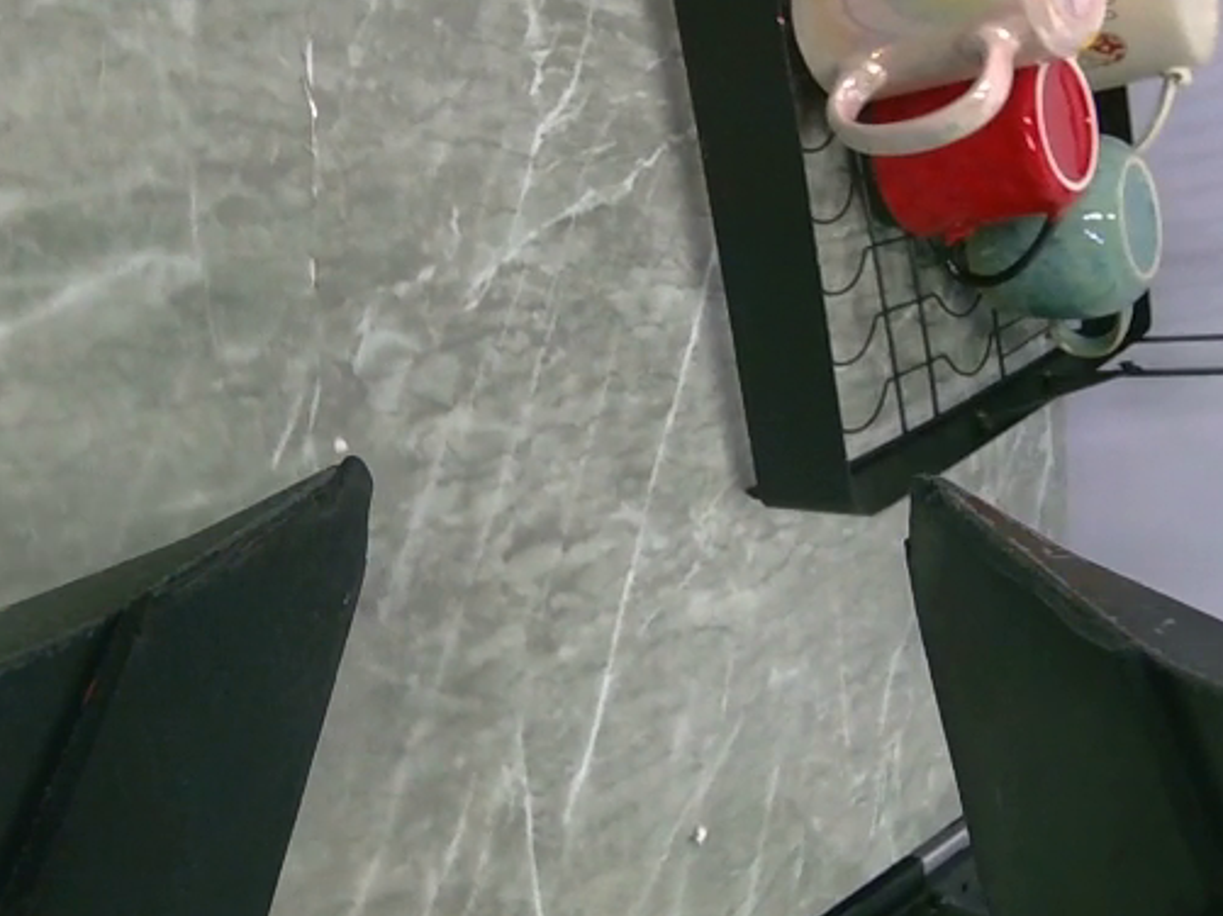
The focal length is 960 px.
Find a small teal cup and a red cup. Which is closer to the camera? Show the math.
Small teal cup: pixel (1092, 264), depth: about 51.9 cm
Red cup: pixel (1026, 164), depth: about 44.5 cm
Compare the depths: 44.5 < 51.9
Closer: red cup
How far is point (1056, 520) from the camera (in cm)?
71.3
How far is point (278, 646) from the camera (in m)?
0.117
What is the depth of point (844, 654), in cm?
50.5
